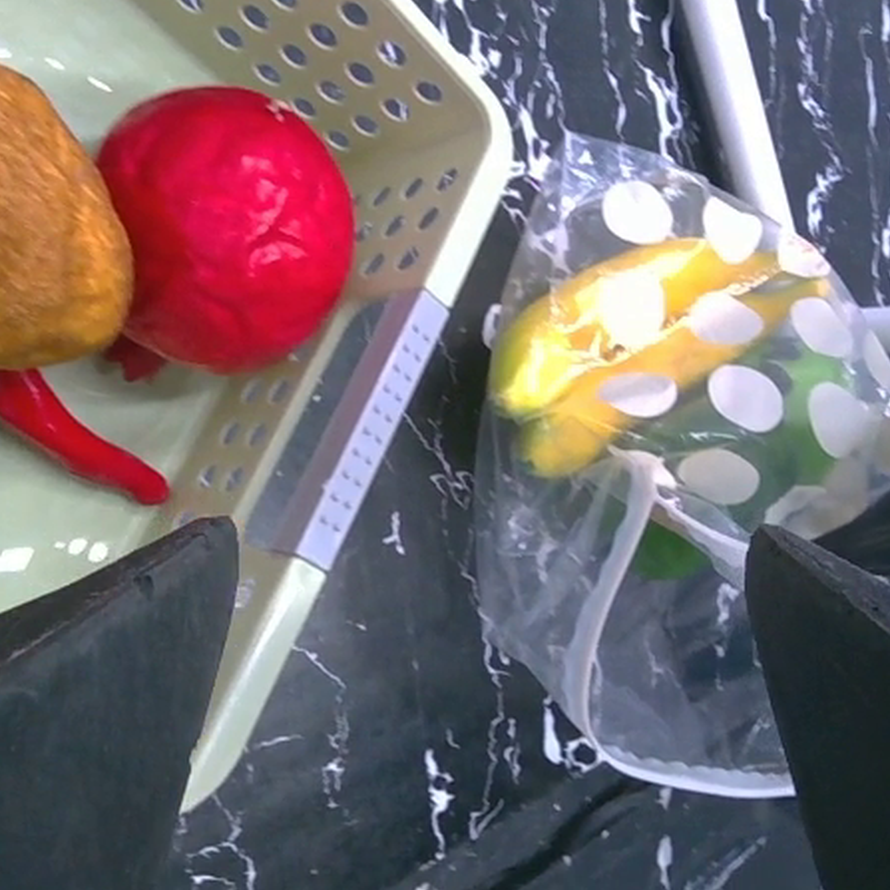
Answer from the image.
> Hey, is the pale green basket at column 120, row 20 within 51 cm of your fingertips right now? True or false?
true
